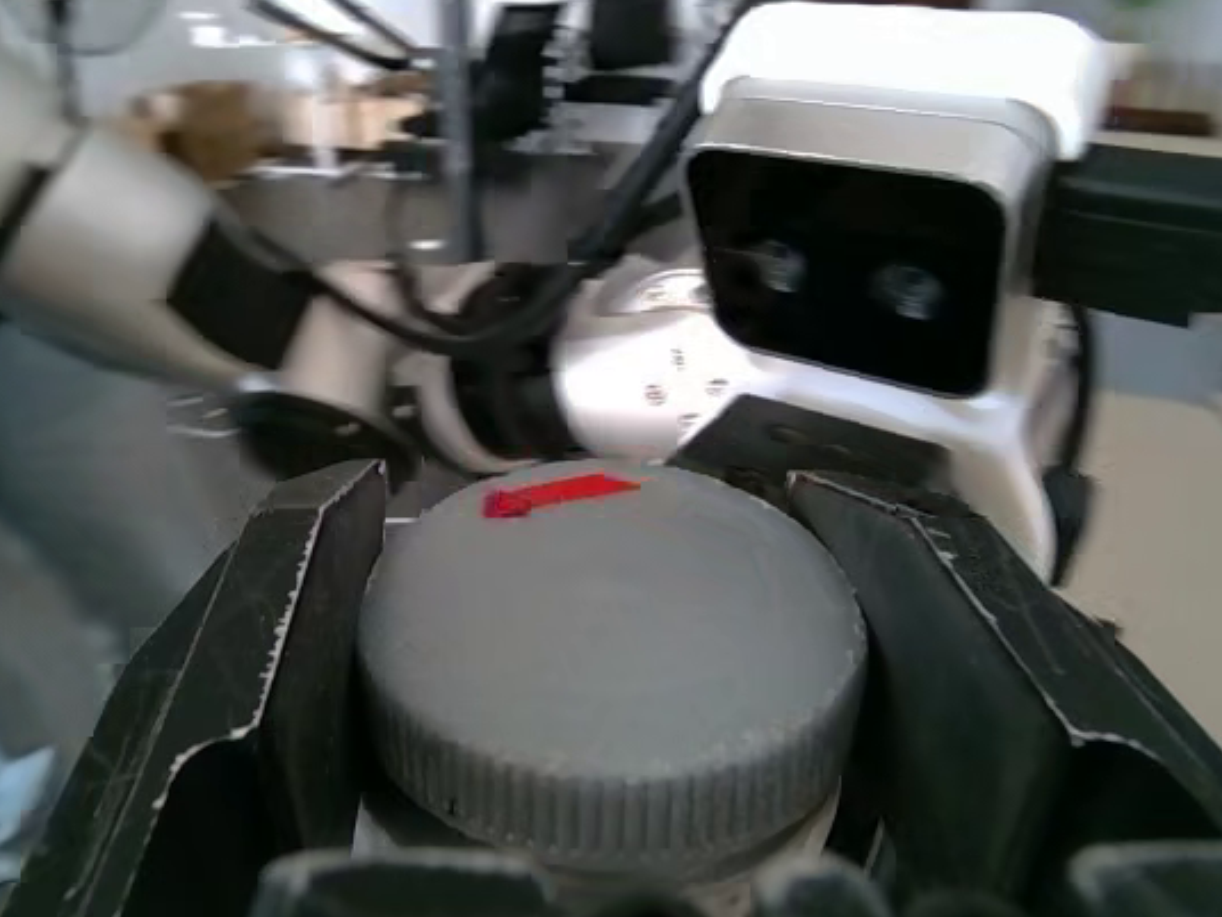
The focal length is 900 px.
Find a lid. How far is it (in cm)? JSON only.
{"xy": [612, 648], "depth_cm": 7.7}
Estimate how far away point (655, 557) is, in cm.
8.8
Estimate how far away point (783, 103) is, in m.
0.12
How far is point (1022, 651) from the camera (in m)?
0.06
